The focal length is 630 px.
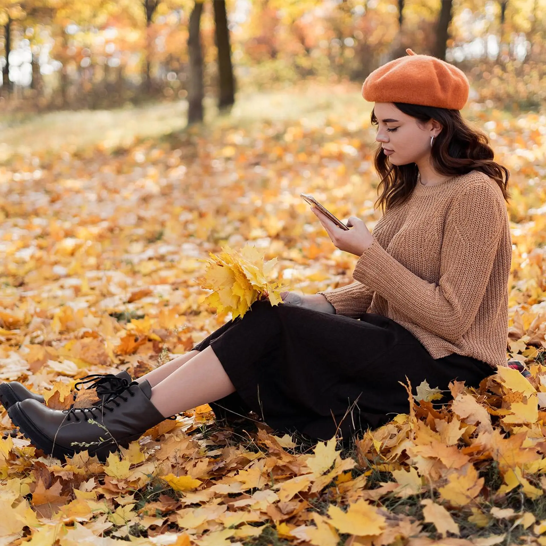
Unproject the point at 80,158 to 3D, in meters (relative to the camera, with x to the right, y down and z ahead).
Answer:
(-3.48, -2.06, 11.45)

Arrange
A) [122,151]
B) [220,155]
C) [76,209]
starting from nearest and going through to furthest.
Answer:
1. [76,209]
2. [220,155]
3. [122,151]

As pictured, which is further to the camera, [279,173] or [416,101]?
[279,173]

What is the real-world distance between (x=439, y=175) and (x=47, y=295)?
3.13 meters

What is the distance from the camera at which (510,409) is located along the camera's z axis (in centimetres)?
221

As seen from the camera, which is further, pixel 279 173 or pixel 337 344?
pixel 279 173

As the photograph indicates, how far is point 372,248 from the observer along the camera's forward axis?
231cm

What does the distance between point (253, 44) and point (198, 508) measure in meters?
32.0

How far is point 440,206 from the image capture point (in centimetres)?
233

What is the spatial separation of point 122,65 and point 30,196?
75.7 feet

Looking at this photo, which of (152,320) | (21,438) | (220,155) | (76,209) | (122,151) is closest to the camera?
(21,438)

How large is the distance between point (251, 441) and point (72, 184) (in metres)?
7.57

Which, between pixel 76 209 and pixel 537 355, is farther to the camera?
pixel 76 209

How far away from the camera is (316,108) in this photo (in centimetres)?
1228

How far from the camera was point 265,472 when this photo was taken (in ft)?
7.15

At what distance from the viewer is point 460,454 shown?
6.25 ft

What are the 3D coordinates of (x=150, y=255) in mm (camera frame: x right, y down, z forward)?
(-1038, -148, 5363)

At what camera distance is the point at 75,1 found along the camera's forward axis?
15.3m

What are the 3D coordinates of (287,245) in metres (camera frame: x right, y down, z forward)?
(0.12, -0.23, 5.24)

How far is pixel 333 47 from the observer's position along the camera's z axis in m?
29.5

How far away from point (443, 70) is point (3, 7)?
15082mm

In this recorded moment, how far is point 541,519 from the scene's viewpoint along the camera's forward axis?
175 cm

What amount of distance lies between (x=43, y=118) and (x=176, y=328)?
65.1 feet
